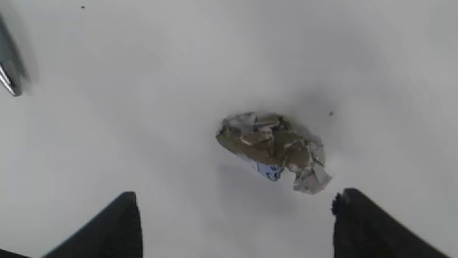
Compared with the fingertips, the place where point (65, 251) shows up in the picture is lower.
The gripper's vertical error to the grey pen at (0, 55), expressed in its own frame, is 0.028 metres up.
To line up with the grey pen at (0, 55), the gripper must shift left.
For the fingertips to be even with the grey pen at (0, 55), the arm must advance 0.068 metres.
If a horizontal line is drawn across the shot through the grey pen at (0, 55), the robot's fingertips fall below it.
